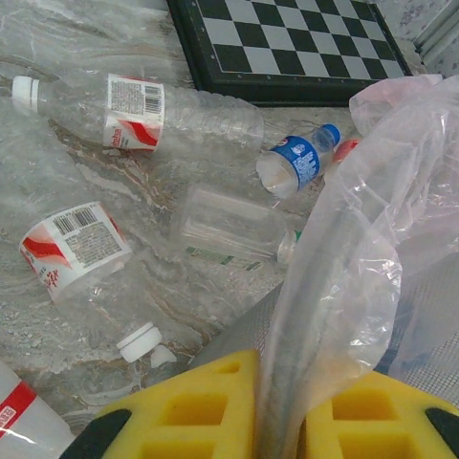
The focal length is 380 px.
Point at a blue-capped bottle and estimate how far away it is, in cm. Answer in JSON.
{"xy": [296, 165], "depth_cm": 39.3}
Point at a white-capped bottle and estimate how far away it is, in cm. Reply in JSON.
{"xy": [137, 106], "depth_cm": 33.2}
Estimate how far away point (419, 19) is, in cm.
71.1
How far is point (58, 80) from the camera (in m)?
0.340
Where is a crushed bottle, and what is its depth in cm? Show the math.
Pixel: (70, 251)
Opposite edges: (24, 256), (95, 200)
Size in the image = sqrt((95 - 24)^2 + (256 - 200)^2) = 90 px
Actual size: about 6.4 cm
Distance from the camera = focal length * actual size / size in the image = 380 * 6.4 / 90 = 27.0 cm
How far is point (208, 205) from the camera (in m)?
0.340
